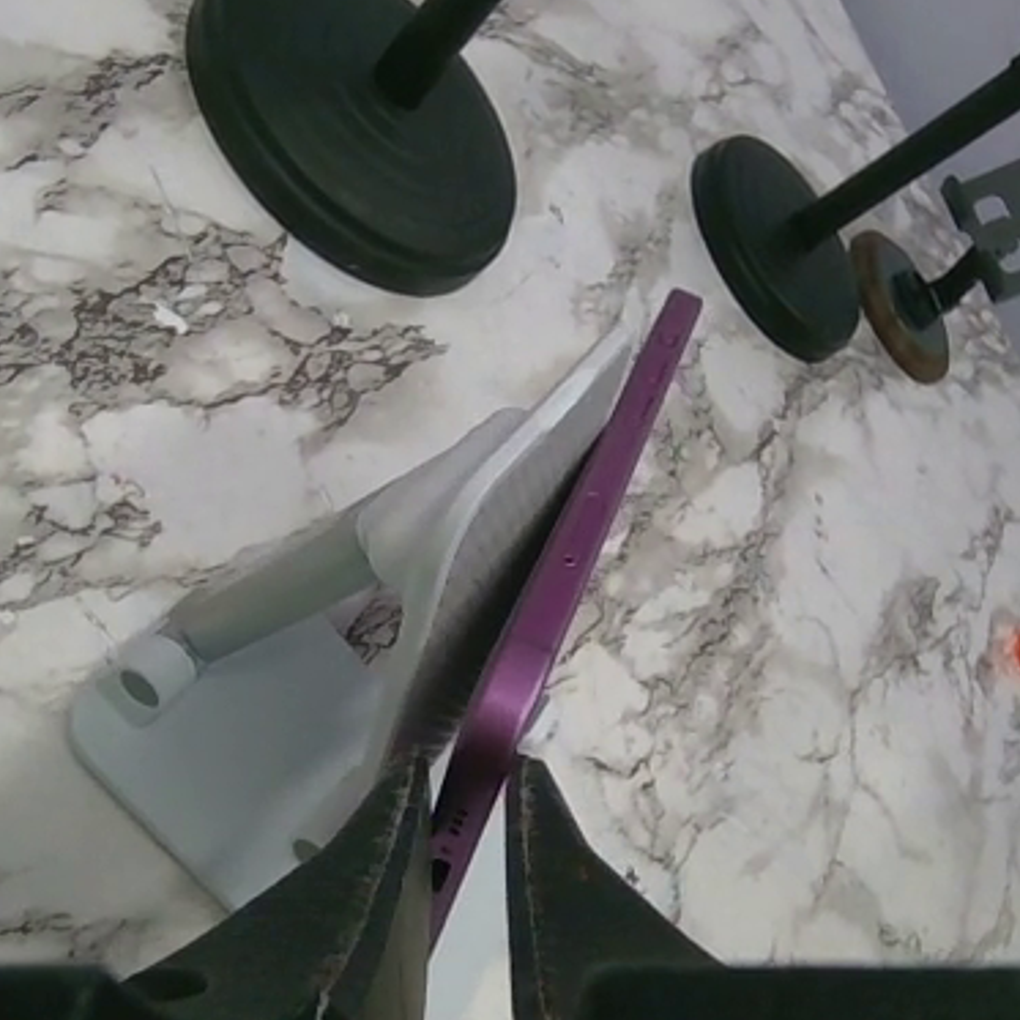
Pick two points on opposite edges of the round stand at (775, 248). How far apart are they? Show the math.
Actual span ≈ 10.8 cm
Endpoints: (718, 143), (832, 351)
Span in the image = sqrt((832 - 718)^2 + (351 - 143)^2) = 237 px
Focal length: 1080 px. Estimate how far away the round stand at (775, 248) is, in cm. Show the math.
Depth = focal length * actual span / span in the image = 1080 * 10.8 / 237 = 49.2 cm
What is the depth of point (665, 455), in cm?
39.5
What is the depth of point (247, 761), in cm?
23.2
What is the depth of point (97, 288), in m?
0.252
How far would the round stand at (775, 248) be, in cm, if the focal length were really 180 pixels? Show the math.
Depth = focal length * actual span / span in the image = 180 * 10.8 / 237 = 8.2 cm
